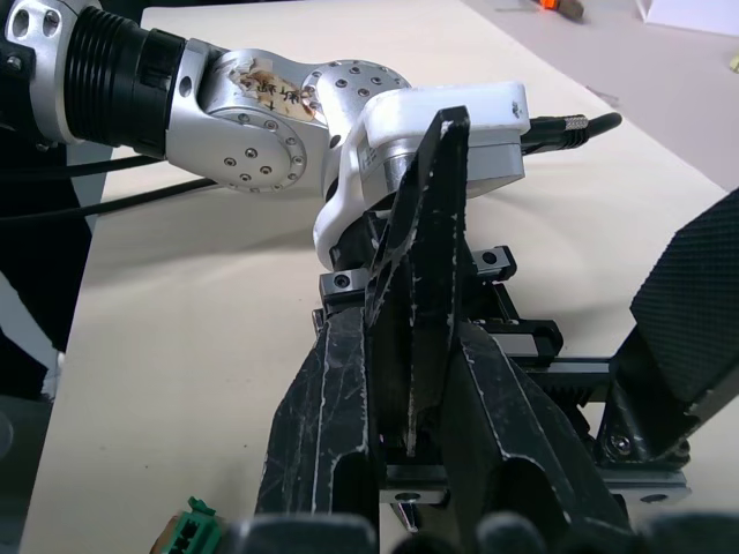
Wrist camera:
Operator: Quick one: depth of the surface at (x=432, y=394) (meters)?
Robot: Maybe 0.08 meters.
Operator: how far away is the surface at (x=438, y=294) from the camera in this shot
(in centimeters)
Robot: Roughly 7 centimeters from the viewpoint.
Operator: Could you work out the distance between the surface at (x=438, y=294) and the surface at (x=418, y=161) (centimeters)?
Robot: Just about 2 centimeters.
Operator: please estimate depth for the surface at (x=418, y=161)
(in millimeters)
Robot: 74 millimeters from the camera.
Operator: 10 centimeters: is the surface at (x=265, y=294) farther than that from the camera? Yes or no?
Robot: Yes.
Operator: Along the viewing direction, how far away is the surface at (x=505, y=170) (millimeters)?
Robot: I'd say 116 millimeters.
